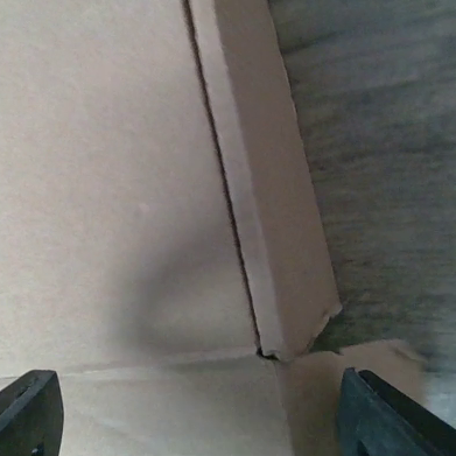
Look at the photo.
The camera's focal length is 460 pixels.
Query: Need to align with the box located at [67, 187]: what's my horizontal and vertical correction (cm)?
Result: The lateral and vertical move bringing the gripper in line with the box located at [67, 187] is 3.6 cm to the left and 3.1 cm up.
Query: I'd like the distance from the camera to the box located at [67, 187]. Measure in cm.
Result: The distance between the lens and the box located at [67, 187] is 12.2 cm.
